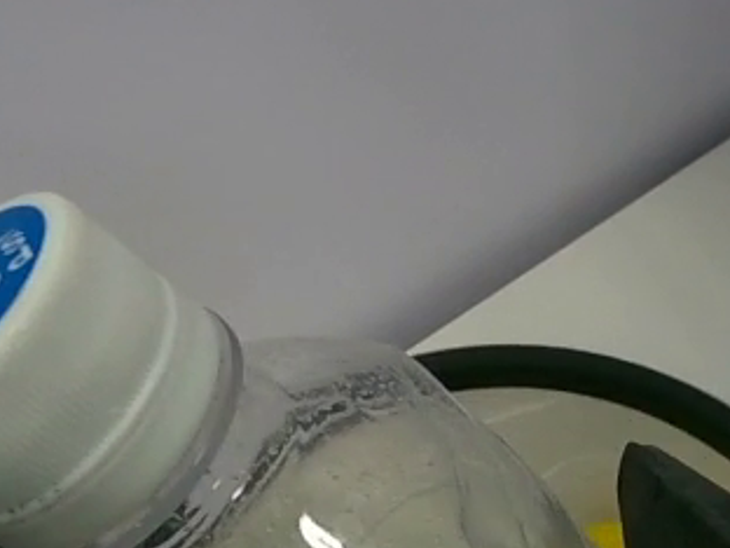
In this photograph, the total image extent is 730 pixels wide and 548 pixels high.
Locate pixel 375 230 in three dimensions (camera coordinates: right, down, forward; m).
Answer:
(0.006, -0.024, 0.532)

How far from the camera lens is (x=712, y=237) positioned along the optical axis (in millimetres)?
554

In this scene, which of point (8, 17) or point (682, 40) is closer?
point (8, 17)

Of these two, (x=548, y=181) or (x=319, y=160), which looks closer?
(x=319, y=160)

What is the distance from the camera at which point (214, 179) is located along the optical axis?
1.531ft

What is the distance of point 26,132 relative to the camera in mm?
412

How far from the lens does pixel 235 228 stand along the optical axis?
0.489 meters

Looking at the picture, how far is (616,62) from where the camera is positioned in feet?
1.786

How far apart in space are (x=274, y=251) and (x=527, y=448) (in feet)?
0.884

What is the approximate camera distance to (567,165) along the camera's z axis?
0.574 metres

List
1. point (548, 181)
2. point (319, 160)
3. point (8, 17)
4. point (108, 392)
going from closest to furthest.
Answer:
point (108, 392) → point (8, 17) → point (319, 160) → point (548, 181)

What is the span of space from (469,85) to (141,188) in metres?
0.182

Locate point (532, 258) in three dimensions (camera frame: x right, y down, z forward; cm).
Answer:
(11.0, -1.0, 60.8)

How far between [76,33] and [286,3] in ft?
0.308

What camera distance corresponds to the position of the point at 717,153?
596 millimetres

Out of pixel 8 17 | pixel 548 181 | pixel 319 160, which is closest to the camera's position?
pixel 8 17

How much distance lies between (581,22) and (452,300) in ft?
0.609

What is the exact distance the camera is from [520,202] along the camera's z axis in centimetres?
57.4

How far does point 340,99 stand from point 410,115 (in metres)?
0.044

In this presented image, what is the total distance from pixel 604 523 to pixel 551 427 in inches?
1.49

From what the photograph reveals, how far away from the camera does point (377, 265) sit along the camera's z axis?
548mm

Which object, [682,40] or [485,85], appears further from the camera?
[682,40]

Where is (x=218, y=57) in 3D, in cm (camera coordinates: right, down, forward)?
(-6.6, -9.7, 43.2)
